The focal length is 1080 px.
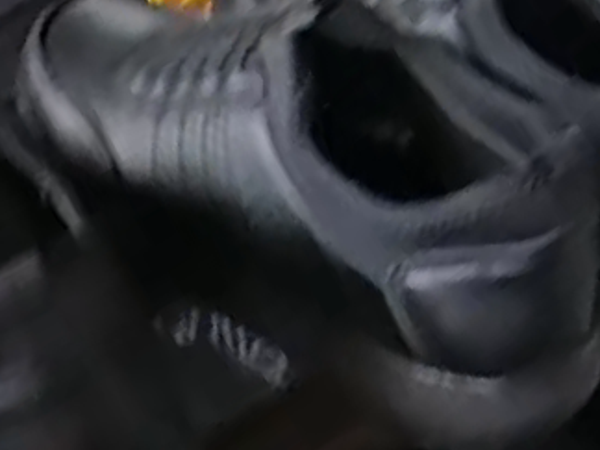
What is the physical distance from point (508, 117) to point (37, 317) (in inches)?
6.91

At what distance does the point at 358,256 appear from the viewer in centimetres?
32.0

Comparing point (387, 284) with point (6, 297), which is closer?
point (6, 297)

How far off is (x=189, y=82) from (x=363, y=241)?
10.4cm

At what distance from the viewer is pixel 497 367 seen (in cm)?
32.1

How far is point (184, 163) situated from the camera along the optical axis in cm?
37.2

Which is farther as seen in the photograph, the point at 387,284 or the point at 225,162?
the point at 225,162

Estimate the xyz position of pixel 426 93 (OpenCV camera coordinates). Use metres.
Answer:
(0.044, -0.045, 0.372)

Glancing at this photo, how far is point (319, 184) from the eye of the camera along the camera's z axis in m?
0.327

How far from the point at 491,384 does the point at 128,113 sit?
0.168 m

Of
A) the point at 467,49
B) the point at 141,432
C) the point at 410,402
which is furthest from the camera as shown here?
the point at 467,49

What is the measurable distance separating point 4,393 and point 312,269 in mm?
112

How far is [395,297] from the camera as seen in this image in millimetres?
314

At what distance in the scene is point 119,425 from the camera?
11.41 inches

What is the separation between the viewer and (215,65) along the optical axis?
37.4cm

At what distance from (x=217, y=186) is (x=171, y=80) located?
54mm

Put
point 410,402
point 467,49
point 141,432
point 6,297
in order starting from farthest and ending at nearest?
point 467,49, point 410,402, point 141,432, point 6,297

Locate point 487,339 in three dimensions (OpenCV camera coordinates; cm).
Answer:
(5.5, 3.4, 31.6)

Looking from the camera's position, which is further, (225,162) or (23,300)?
(225,162)

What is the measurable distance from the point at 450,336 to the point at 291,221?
62mm

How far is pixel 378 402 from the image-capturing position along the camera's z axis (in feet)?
1.111

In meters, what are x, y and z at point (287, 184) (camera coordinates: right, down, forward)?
(-0.004, -0.013, 0.337)

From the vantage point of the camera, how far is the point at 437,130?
378 mm
